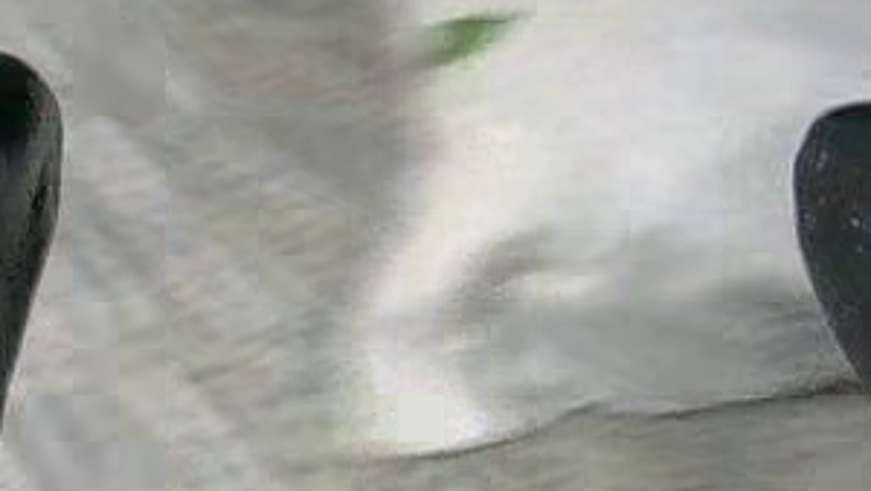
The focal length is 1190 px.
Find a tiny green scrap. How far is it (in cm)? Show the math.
Pixel: (451, 42)
Endpoints: (424, 48), (508, 27)
Apparent size = √((508 − 424)² + (48 − 27)²) = 87 px
Actual size ≈ 4.4 cm
Depth = focal length × actual size / apparent size = 1190 × 4.4 / 87 = 60.2 cm
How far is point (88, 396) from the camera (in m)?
0.55
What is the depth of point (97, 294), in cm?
59.9
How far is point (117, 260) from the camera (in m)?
0.62
